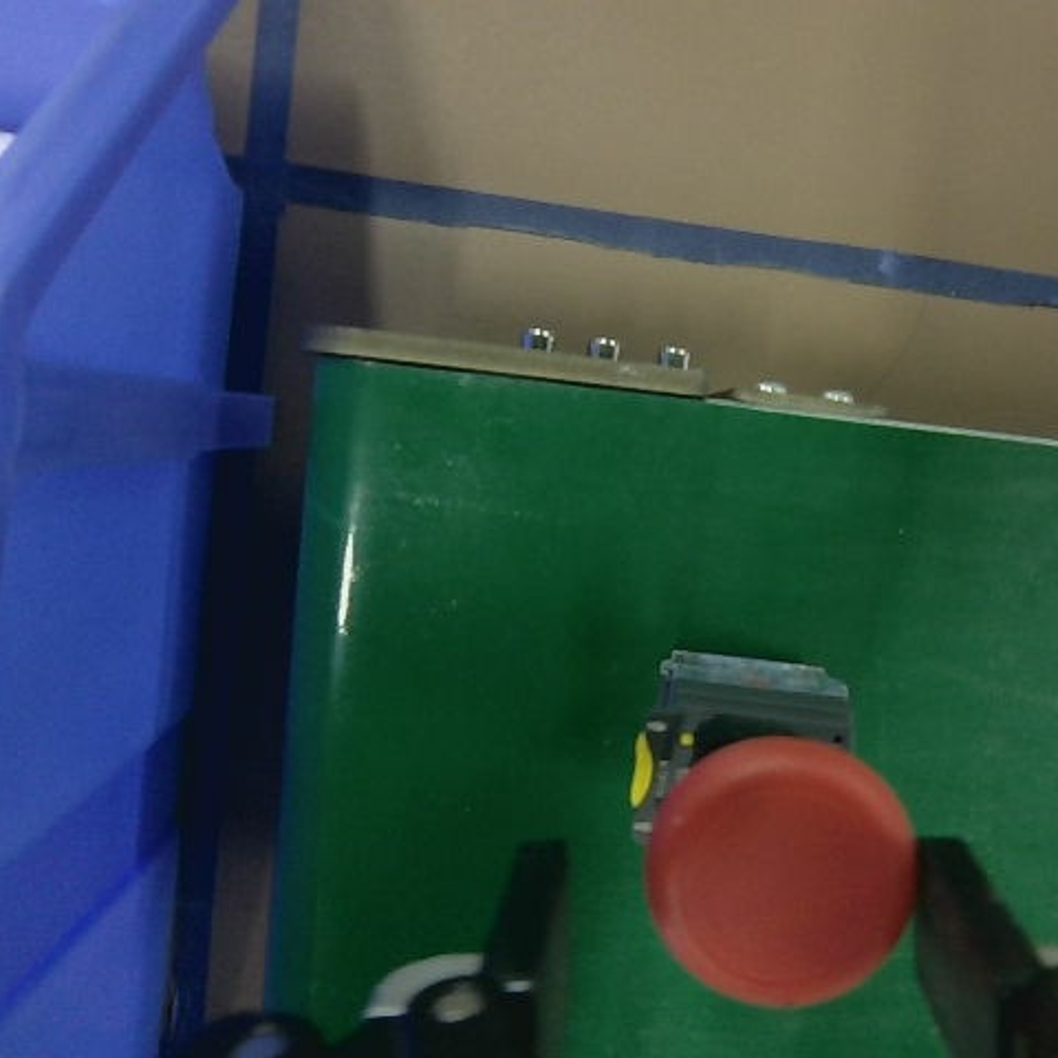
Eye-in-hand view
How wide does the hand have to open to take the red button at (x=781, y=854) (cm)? Approximately 3.8 centimeters
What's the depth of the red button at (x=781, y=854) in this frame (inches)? Approximately 5.7 inches
